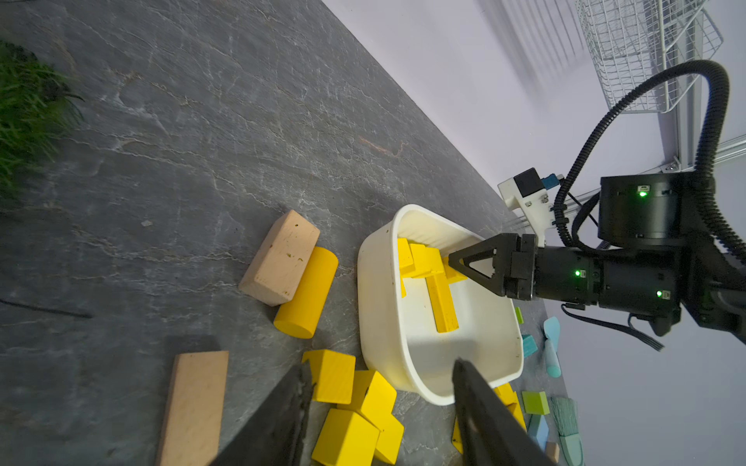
Going from the yellow cylinder at (299, 314) to the yellow block at (332, 366) in camera left/right, up/down and forward/back terms: 2 centimeters to the right, 3 centimeters down and 0 centimeters forward.
The vertical direction in the picture that takes the yellow cube at (374, 393) to the yellow cylinder is up.
